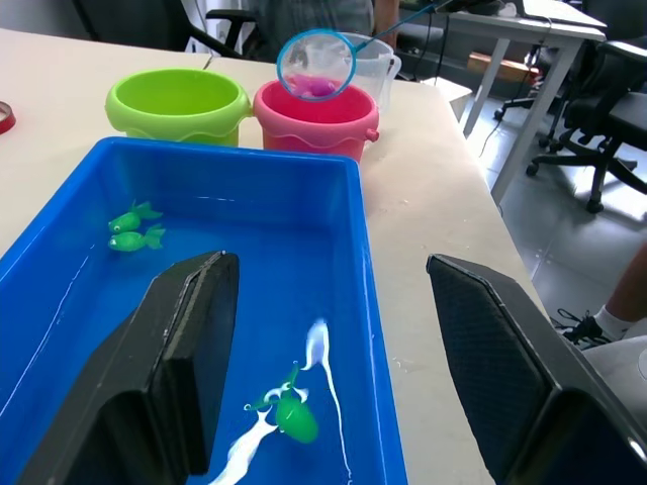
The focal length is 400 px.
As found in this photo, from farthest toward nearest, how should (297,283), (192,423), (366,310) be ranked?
(297,283) → (366,310) → (192,423)

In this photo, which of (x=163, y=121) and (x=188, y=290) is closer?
(x=188, y=290)

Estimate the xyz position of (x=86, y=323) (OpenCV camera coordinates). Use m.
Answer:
(-0.143, 0.050, 0.242)

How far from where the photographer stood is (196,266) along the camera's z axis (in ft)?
0.252

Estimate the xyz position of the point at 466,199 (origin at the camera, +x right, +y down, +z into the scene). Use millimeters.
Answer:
(161, -47, 435)

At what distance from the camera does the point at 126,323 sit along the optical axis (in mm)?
62

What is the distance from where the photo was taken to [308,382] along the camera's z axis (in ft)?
0.746

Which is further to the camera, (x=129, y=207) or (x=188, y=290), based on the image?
(x=129, y=207)

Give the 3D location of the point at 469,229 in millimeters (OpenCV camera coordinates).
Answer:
(147, -12, 392)

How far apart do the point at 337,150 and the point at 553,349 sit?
32.4 centimetres

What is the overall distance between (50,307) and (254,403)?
130 mm

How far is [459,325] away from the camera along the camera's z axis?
0.270 feet

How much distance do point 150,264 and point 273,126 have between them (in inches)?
6.29

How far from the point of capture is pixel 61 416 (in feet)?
0.174

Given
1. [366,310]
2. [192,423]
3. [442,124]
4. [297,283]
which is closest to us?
[192,423]

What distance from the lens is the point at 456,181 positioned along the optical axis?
46.5cm

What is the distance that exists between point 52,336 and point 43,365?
19 millimetres

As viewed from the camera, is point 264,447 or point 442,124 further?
point 442,124

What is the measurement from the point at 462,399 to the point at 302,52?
1.152 ft

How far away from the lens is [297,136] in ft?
1.156

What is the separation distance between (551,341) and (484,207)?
0.393 metres

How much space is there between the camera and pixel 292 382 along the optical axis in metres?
0.227

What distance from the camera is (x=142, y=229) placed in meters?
0.309
